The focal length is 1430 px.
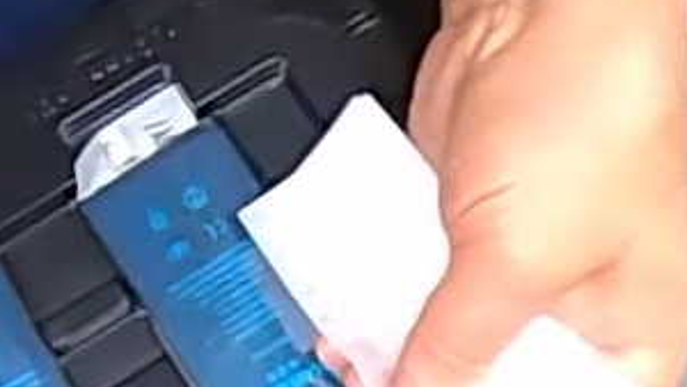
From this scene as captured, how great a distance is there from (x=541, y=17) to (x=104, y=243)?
136 mm

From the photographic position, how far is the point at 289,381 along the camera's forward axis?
1.224 feet

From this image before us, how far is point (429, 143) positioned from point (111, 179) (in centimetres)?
9.5

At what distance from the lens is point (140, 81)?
0.38 m

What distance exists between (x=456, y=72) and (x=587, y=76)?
1.40 inches

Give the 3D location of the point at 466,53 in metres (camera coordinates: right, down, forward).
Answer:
(0.026, -0.030, 0.316)

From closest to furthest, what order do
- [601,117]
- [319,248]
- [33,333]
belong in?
1. [601,117]
2. [319,248]
3. [33,333]

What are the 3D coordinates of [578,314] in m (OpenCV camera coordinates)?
(0.050, 0.026, 0.313)

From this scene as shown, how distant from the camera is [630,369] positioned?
1.018 feet

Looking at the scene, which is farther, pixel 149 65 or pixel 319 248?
pixel 149 65

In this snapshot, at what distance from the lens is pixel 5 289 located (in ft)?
1.23

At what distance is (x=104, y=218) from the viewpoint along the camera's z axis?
14.82 inches

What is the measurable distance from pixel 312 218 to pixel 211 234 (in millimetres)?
48

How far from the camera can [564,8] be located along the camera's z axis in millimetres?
303

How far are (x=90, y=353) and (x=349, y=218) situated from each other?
87mm

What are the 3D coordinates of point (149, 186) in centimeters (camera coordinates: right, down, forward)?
(-5.2, -0.2, 38.0)

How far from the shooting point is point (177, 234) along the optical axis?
14.86 inches

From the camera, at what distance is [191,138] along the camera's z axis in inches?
15.12

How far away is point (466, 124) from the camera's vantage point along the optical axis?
0.998 feet

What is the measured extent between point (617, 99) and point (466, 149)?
0.104 feet

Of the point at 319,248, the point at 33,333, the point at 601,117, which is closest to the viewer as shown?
the point at 601,117

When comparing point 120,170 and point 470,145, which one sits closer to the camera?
point 470,145

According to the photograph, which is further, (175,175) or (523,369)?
(175,175)
